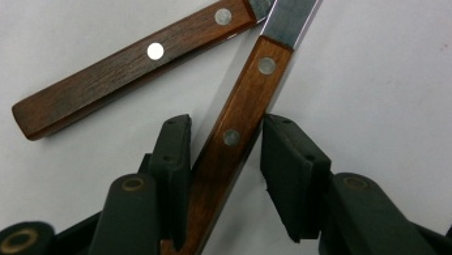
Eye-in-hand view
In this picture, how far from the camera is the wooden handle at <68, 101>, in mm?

approximately 107 millimetres

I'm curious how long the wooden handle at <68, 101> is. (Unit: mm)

approximately 96 millimetres

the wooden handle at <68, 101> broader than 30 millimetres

nope

